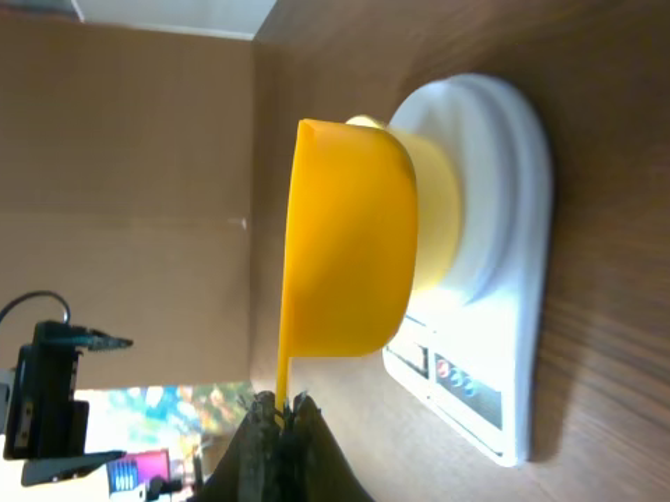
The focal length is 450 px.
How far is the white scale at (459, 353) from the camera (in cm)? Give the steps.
Real span: about 21.7 cm
Edges: (462, 435), (473, 76)
Apparent span = sqrt((473 - 462)^2 + (435 - 76)^2) = 359 px
Distance from the camera = focal length * real span / apparent span = 450 * 21.7 / 359 = 27.2 cm
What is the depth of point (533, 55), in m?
0.25
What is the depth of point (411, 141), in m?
0.27
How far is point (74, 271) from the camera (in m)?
1.01
